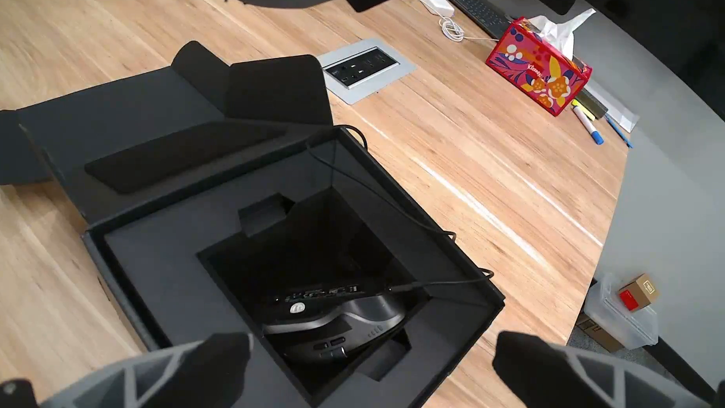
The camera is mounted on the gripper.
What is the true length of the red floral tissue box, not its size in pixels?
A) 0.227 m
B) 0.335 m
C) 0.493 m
A
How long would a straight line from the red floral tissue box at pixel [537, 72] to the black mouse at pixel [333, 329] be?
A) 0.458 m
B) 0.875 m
B
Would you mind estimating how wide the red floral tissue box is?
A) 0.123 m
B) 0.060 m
A
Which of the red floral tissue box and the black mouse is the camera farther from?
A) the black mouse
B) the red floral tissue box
B
